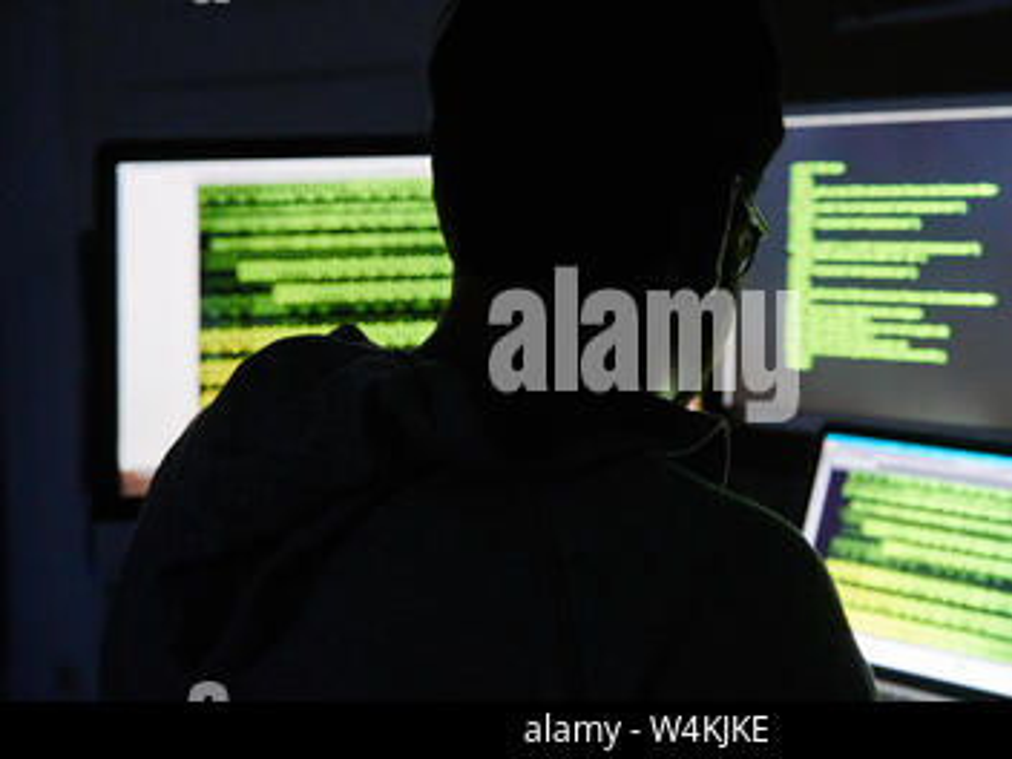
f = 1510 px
The straight-line distance between the computer monitor at 1010,268 and the spot at pixel 976,616 is 35cm.
The straight-line distance between the spot at pixel 58,559 and the dark hooded sweatshirt at 458,547 is 126cm.
The straight-line distance between the laptop screen at 987,567 and the spot at pixel 533,573 is 60cm.
For the computer monitor at 1010,268 versus the dark hooded sweatshirt, closer to the camera is the dark hooded sweatshirt.
Of the two, the laptop screen and the spot at pixel 533,573, the one nearest the camera is the spot at pixel 533,573.
Comparing the spot at pixel 44,406 and the spot at pixel 976,616, the smaller distance from the camera belongs to the spot at pixel 976,616.
